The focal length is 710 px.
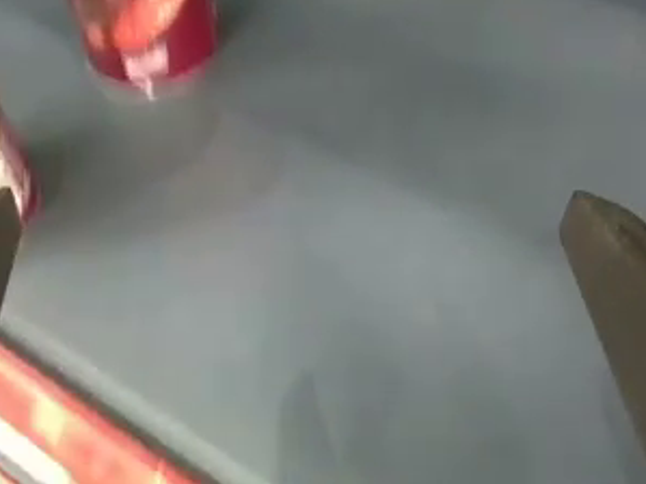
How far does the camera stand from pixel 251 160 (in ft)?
0.981

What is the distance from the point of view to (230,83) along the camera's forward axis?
0.324 m

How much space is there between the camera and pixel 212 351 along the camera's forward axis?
0.822 ft

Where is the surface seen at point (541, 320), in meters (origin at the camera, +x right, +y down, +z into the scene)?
(0.076, 0.028, 0.259)

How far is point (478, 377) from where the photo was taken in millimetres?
247

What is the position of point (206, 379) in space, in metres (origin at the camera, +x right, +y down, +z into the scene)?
(-0.042, 0.048, 0.245)

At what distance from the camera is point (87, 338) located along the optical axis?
25.2 centimetres

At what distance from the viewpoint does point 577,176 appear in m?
0.299

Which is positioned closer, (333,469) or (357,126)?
(333,469)

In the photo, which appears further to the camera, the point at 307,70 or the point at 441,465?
the point at 307,70

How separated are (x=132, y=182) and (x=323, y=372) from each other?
0.117 meters

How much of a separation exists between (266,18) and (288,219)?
12.5 centimetres

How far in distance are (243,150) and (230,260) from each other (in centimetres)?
5.6

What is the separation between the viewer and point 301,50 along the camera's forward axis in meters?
0.338

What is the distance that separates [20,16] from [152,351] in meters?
0.220

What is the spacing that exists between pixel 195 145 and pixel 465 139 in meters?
0.116

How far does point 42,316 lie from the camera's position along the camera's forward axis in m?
0.257

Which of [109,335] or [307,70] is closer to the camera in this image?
[109,335]

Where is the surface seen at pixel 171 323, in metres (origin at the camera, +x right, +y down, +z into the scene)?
(-0.057, 0.030, 0.256)

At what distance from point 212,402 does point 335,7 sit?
0.705ft

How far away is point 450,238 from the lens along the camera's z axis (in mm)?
278
